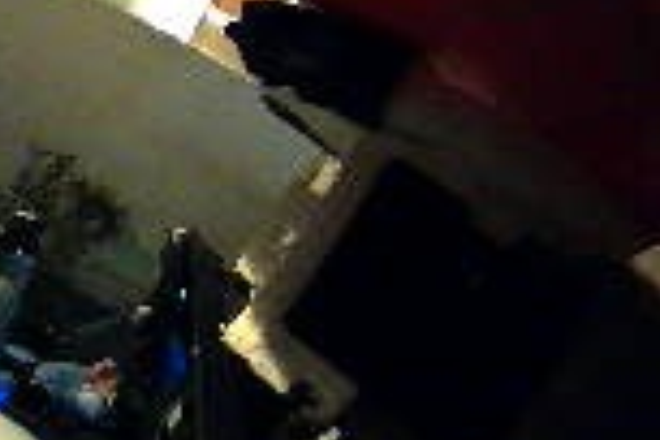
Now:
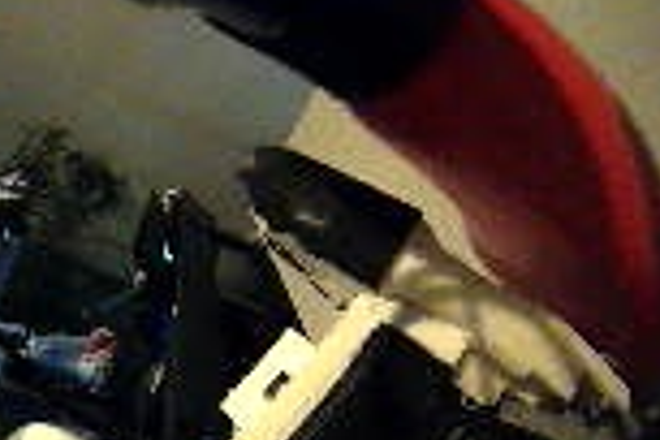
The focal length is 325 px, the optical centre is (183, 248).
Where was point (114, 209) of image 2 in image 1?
[113, 239]
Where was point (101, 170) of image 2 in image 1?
[103, 200]
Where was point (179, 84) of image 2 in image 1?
[188, 123]
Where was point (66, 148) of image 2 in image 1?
[73, 175]
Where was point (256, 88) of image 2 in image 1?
[262, 134]
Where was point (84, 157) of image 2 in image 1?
[88, 185]
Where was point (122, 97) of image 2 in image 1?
[132, 130]
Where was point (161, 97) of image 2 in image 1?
[170, 134]
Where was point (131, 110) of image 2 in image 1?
[139, 143]
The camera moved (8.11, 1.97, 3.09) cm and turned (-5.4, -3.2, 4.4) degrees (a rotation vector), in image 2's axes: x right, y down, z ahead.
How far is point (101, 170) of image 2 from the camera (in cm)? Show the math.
In image 1: (103, 200)
Lens distortion: small
Corrected for the turn = (103, 200) rotated by (5.4, 3.2, -4.4) degrees = (116, 175)
Disparity in x = 116 − 101 = 15 px
Pixels from centre = 116 − 183 = -67 px
Depth = (focal length × move right − pixels from centre × move ahead) / disparity = (325 × 8.11 − (-67) × 3.09) / 15 = (2635.75 − (-207.03)) / 15 = 2842.78 / 15 = 189.5 cm
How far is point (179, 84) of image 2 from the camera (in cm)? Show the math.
In image 1: (188, 123)
Lens distortion: too large to triangulate
Depth by eye ≈ 154.0 cm
